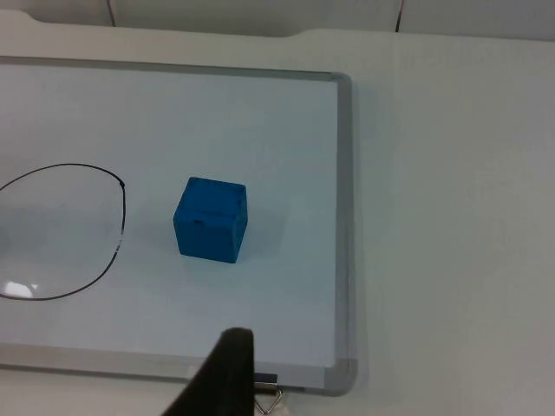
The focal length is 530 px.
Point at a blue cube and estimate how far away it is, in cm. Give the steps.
Position in the image: (210, 219)
Edge pixels: (203, 258), (217, 180)
Apparent size = sqrt((217 - 203)^2 + (258 - 180)^2) = 79 px
Physical size: about 6.9 cm
Depth = focal length * physical size / apparent size = 530 * 6.9 / 79 = 46.3 cm
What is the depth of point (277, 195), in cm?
51.2
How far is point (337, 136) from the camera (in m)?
0.567
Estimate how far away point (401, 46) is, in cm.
68.7
